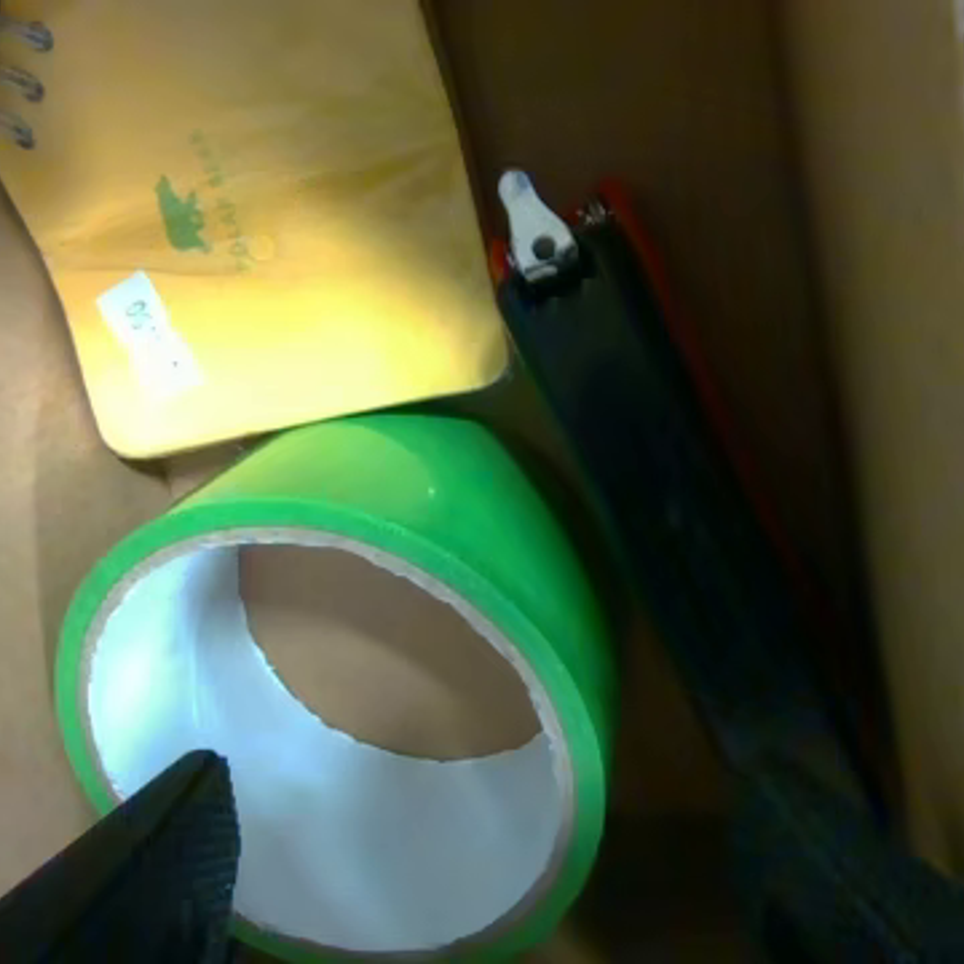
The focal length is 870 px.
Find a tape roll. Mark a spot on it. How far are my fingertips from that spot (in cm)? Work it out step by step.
Where the fingertips would meet: pixel (486, 791), depth ≈ 9.5 cm
Tape roll: pixel (419, 855), depth ≈ 16.1 cm
Ahead = object depth − fingertip depth = 16.1 − 9.5 = 6.6 cm
Right of the fingertips ≈ -1.3 cm
Down from the fingertips ≈ 3.5 cm
Straight-line distance = √(ahead² + right² + down²) = √(6.6² + (-1.3)² + 3.5²) = 7.6 cm
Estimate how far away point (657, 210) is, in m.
0.139
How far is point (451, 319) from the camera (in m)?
0.140
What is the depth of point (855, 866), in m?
0.067
